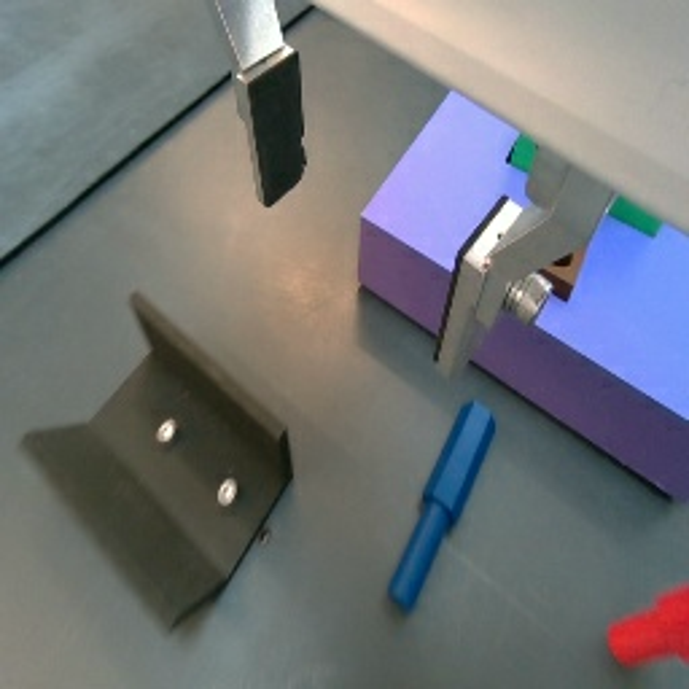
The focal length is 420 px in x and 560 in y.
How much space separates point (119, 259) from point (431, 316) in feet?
0.81

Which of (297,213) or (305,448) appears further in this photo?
(297,213)

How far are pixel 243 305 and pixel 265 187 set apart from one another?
0.482 ft

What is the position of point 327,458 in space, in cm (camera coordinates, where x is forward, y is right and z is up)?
(26.1, -0.6, -5.4)

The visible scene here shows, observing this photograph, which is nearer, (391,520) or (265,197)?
(265,197)

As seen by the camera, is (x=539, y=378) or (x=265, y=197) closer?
(x=265, y=197)

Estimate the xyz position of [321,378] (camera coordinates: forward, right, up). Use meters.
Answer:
(0.287, -0.010, -0.018)

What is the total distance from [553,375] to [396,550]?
122 mm

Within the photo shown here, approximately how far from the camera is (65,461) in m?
0.23

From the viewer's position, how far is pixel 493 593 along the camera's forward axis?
22.7 centimetres

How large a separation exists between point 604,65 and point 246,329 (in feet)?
0.88

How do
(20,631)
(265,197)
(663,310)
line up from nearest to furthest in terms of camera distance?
(265,197), (20,631), (663,310)

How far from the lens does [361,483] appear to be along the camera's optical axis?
0.835 feet

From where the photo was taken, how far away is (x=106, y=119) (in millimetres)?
371

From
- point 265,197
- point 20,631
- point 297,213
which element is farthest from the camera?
point 297,213

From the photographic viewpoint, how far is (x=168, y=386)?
0.902 ft

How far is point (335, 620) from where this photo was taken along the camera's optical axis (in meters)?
0.22

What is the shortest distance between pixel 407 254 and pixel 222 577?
0.18m

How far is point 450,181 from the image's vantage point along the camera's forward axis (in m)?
0.30

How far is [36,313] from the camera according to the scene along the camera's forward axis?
30.9cm

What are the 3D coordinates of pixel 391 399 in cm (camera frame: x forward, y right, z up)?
(28.0, 3.6, -2.8)

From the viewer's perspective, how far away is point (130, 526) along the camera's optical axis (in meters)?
0.21

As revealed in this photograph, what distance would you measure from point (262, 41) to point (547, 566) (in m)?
0.24
